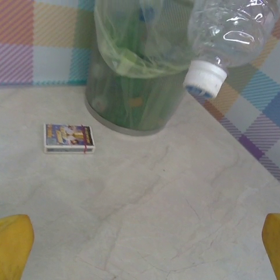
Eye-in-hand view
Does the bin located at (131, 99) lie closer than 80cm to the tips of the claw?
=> Yep
